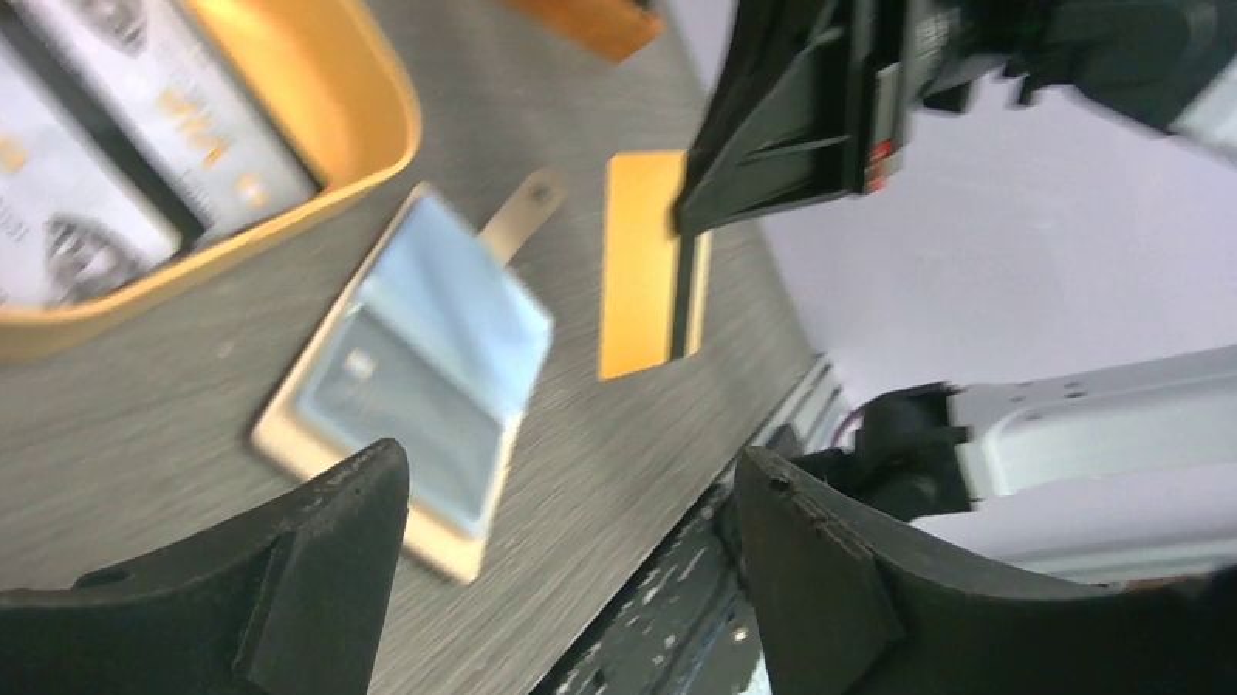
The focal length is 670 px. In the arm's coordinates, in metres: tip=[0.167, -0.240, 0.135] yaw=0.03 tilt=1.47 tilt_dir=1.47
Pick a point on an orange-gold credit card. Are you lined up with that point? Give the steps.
Orange-gold credit card: pixel (655, 262)
Going straight down, the gripper lands at: (278, 553)
Error right in the picture ≈ 0.066 m
Error up in the picture ≈ 0.106 m
Picture right, in the arm's axes = (cos(yaw), sin(yaw)) = (cos(0.03), sin(0.03)) = (1.000, 0.030)
Picture up, in the arm's axes = (-sin(yaw), cos(yaw)) = (-0.030, 1.000)
Move = error right × picture right + error up × picture up = 0.066 × (1.000, 0.030) + 0.106 × (-0.030, 1.000) = (0.063, 0.108) m
New position = tip + move = (0.167, -0.240) + (0.063, 0.108) = (0.230, -0.132) m
Distance to move = √(0.063² + 0.108²) = 0.125 m
Lined up (within 0.02 m)? 0.125 ≥ 0.02, so no
